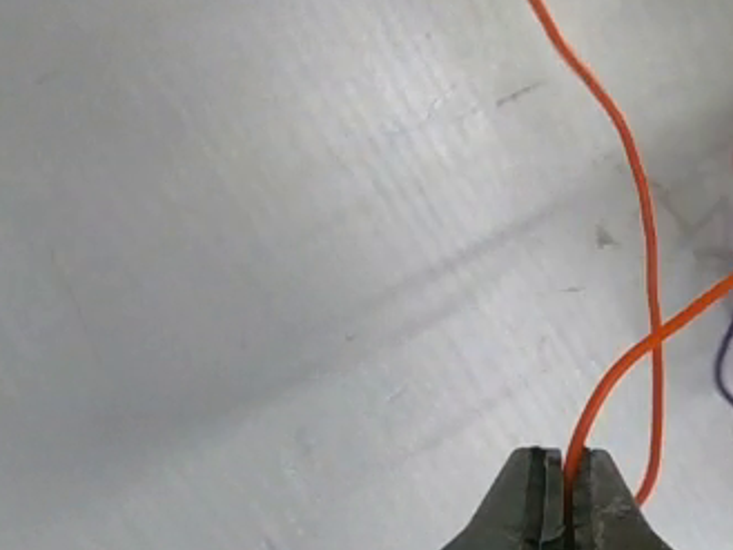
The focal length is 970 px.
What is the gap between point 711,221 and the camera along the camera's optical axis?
210 millimetres

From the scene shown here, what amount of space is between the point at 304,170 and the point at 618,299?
0.073m

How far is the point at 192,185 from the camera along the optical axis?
19.4cm

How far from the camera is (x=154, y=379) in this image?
7.83 inches

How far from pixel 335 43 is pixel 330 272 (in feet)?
0.145

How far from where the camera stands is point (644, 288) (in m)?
0.211

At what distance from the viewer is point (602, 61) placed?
0.201m

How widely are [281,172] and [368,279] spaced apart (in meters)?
0.027

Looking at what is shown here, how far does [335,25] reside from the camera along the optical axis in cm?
19.2

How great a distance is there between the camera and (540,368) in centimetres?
21.0

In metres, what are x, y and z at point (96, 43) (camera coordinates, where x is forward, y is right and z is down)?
(0.188, -0.046, -0.040)

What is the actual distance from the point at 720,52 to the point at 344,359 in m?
0.105

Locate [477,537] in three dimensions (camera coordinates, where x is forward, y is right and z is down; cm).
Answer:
(10.2, 1.2, 2.8)

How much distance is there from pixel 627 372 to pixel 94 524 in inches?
4.53

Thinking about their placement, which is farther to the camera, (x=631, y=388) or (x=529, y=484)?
(x=631, y=388)

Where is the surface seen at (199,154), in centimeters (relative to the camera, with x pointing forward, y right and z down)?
(19.3, -3.0, -2.2)

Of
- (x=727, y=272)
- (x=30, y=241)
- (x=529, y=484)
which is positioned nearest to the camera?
(x=529, y=484)

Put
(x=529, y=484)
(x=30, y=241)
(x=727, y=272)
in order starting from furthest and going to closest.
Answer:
(x=727, y=272), (x=30, y=241), (x=529, y=484)

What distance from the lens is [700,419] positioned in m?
0.219

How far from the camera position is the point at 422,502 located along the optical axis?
212 mm

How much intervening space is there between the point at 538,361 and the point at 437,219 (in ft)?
0.127
